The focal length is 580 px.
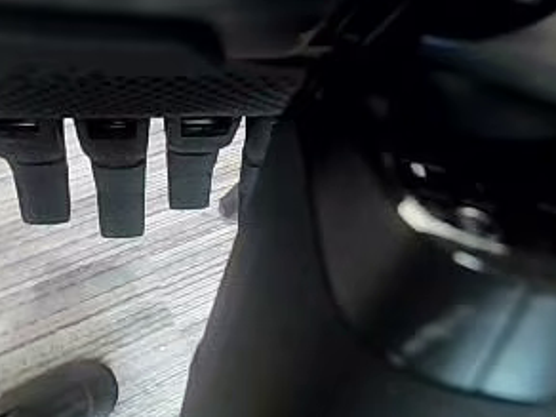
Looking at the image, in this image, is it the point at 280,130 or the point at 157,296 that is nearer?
the point at 280,130

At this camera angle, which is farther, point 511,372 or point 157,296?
point 157,296

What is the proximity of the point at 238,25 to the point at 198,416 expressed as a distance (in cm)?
4.7

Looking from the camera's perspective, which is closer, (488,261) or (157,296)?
(488,261)

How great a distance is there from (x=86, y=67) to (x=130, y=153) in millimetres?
65

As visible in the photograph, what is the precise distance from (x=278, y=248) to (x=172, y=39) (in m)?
0.025

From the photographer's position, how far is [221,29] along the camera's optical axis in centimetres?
6.1

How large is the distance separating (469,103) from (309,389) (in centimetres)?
3.2

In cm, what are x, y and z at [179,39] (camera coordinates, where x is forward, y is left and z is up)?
(6.2, 1.1, 1.8)

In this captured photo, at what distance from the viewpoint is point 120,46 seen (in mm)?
61

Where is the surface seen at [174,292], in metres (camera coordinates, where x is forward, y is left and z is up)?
(0.585, 0.107, -0.086)

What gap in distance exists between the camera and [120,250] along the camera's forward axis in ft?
1.860

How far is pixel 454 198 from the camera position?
2.04 inches

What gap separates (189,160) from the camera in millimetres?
126

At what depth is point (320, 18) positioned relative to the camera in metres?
0.061

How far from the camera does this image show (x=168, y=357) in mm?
574

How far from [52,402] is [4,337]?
7.6 centimetres

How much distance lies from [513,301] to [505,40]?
2.9cm

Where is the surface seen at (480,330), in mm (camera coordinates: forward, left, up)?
(48, -15, -9)

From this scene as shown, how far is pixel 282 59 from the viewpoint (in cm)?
6.8

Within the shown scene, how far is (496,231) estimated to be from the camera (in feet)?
0.161
